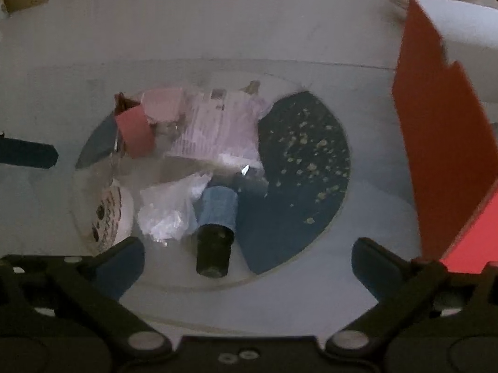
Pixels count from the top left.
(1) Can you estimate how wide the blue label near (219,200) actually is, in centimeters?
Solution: 2.4 cm.
